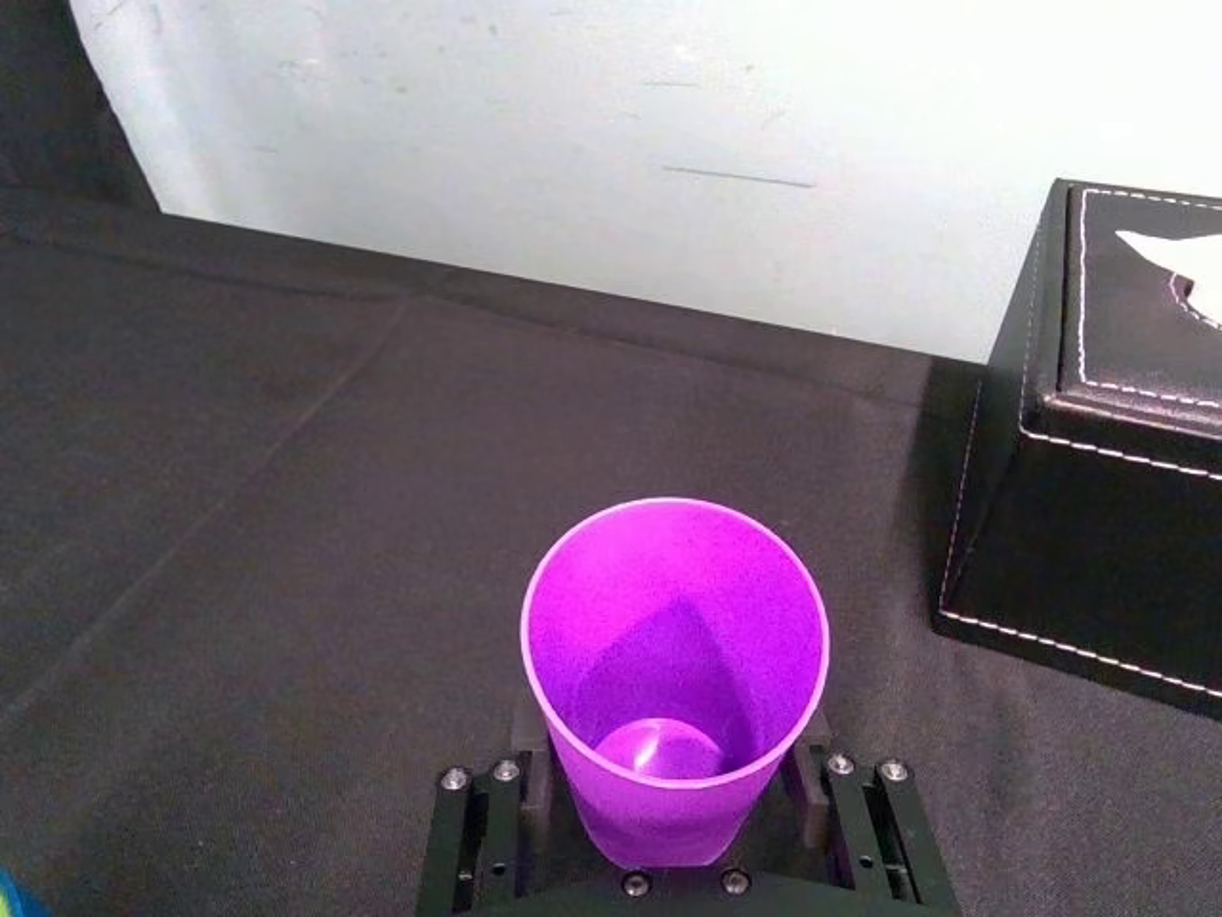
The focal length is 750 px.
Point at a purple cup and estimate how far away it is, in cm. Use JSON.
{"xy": [676, 621], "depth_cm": 18.0}
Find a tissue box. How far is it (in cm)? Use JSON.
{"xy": [1083, 562], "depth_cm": 19.4}
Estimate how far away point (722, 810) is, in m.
0.147
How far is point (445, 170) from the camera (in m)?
0.683
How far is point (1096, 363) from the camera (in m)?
0.177
